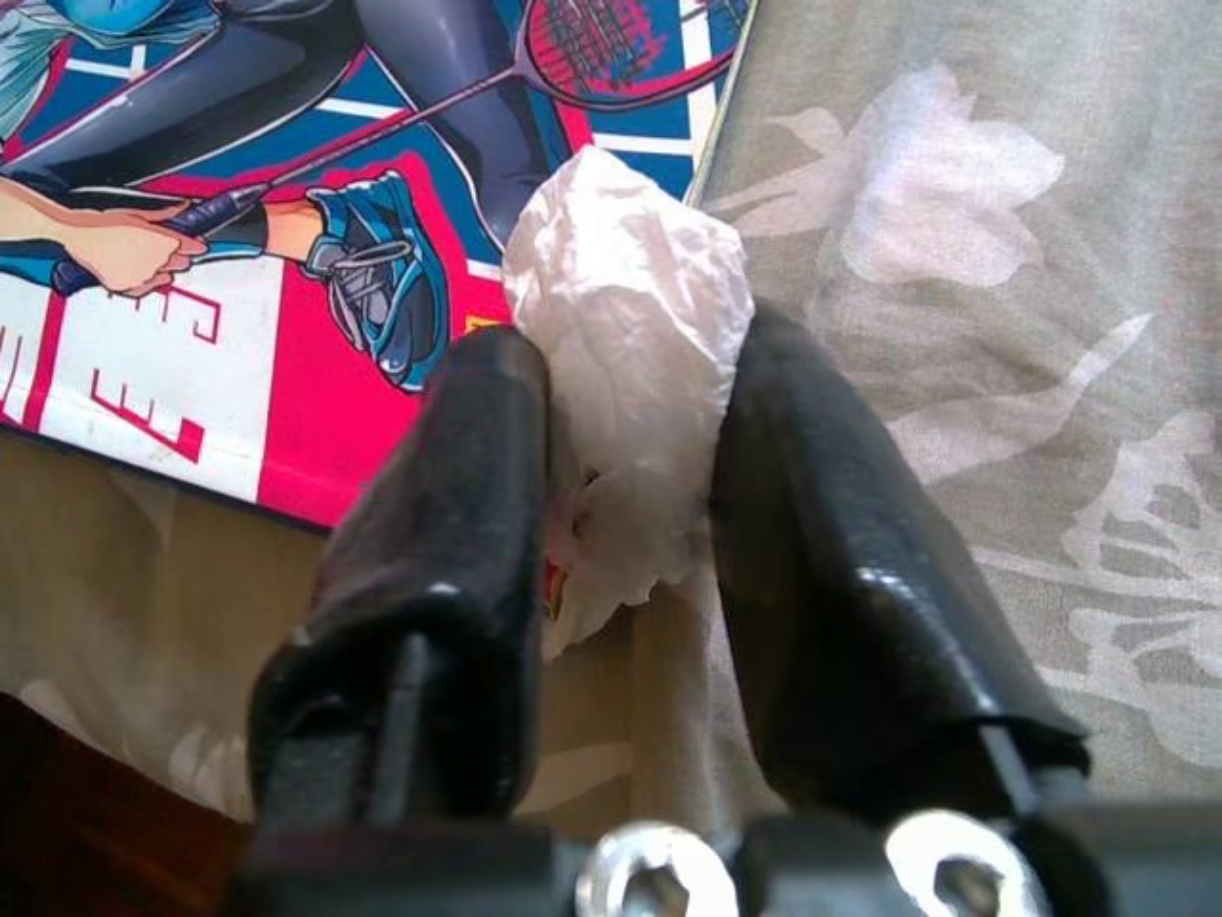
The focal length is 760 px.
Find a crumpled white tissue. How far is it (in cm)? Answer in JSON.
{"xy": [632, 327], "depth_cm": 7.9}
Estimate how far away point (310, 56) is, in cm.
14.0
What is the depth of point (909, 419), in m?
0.107
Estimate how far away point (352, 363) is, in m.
0.121
